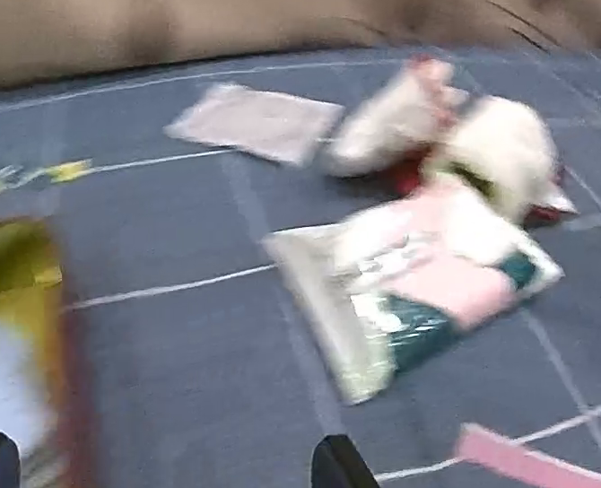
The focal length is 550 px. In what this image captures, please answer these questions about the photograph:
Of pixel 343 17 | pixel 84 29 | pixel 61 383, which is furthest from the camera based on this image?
pixel 343 17

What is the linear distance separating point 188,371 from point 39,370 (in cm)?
6.5

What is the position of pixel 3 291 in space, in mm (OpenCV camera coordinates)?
(-149, 23, 248)

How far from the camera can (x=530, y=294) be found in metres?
0.283

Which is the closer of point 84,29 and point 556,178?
point 556,178

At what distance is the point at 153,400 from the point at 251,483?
5.7 centimetres

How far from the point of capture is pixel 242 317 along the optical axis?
25.5 cm

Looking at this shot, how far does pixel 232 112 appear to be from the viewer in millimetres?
393

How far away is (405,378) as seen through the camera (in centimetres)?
23.5

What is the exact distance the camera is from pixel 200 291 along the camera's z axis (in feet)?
0.878

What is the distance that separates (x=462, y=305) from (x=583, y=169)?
0.762 feet

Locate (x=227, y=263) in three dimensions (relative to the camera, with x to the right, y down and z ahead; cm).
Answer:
(-3.8, 1.0, 28.4)

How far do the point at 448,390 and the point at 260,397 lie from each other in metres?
0.083

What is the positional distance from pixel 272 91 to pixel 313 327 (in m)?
0.228

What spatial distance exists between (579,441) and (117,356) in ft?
0.708

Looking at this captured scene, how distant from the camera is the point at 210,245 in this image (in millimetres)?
295

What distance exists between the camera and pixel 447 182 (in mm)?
282

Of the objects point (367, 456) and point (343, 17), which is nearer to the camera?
point (367, 456)

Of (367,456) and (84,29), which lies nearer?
(367,456)

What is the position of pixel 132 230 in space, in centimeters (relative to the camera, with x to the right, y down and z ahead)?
(-9.5, -0.8, 30.1)

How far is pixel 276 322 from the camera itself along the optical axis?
0.832 ft

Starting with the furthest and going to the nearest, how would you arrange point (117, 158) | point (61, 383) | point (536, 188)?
point (117, 158) → point (536, 188) → point (61, 383)

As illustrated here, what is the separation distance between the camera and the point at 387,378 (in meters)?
0.229
